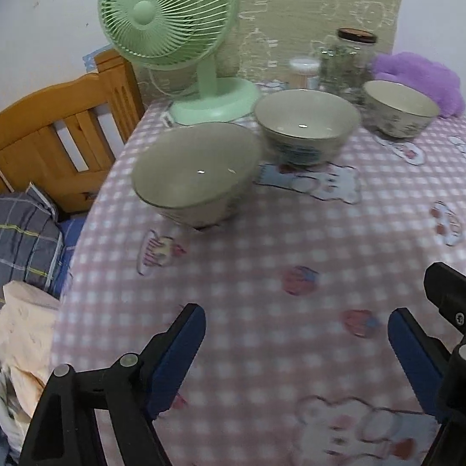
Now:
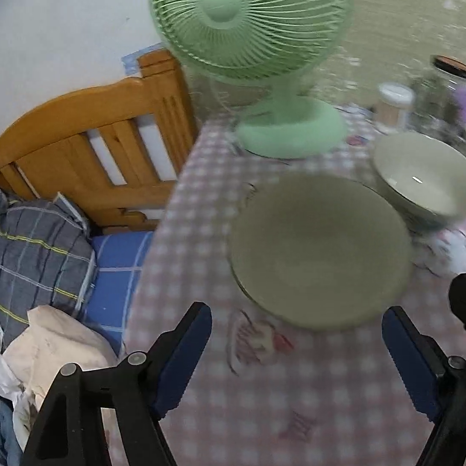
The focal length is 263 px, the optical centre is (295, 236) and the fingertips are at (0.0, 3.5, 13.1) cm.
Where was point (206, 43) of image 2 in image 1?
[136, 40]
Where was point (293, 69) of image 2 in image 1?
[201, 52]
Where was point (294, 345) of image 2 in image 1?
[186, 252]
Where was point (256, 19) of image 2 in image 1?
[169, 17]
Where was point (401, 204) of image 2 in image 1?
[280, 140]
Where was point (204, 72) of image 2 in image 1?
[141, 64]
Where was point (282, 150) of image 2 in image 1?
[203, 119]
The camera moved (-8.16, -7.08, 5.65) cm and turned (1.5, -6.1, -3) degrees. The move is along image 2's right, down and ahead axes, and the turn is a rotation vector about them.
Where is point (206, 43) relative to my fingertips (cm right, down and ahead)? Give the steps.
In image 1: (136, 40)
Lens distortion: too large to triangulate
Depth by eye ≈ 19.0 cm
Right of the camera ≈ -8.5 cm
Down from the camera ≈ -18.4 cm
From the fingertips = (right, down, depth) - fingertips = (-8.5, -18.4, 19.0) - (0.0, 3.5, 13.1) = (-8.5, -21.9, 5.9) cm
Between the fingers? no
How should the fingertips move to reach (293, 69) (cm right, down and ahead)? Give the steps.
In image 1: (201, 52)
Lens distortion: too large to triangulate
Depth by eye ≈ 22.9 cm
Right of the camera ≈ -0.2 cm
Down from the camera ≈ -17.0 cm
From the fingertips = (right, down, depth) - fingertips = (-0.2, -17.0, 22.9) - (0.0, 3.5, 13.1) = (-0.2, -20.5, 9.8) cm
Between the fingers? no
